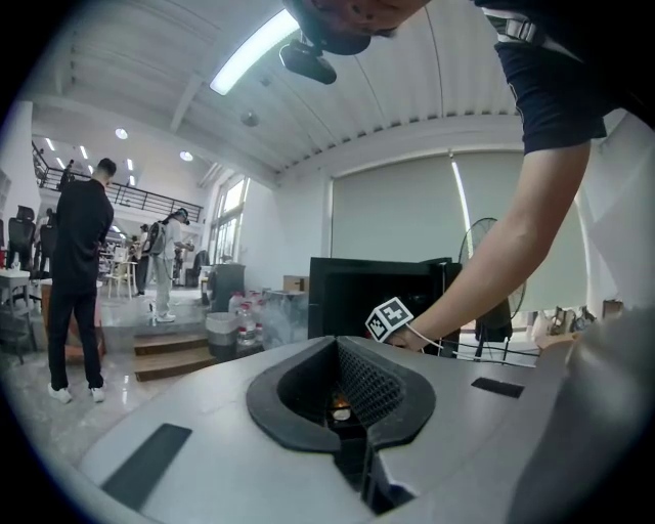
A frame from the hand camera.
What's the range from the camera to the spot at pixel column 412, row 210? I need it in cm.
roughly 170 centimeters
How far is the fridge located at column 378, row 282 located from the spot at pixel column 215, row 157? I need it in cm.
roughly 276 centimeters
Estimate the camera's range to the fridge located at column 378, row 282. I need it in cm.
roughly 39 centimeters
What is the direct line distance between the spot at pixel column 271, row 191 and the spot at pixel column 412, row 210? I need it in cm.
roughly 249 centimeters
Okay, how far behind the spot at pixel column 461, row 188 does the spot at pixel column 238, row 278 sit? I need it in cm.
roughly 106 centimeters
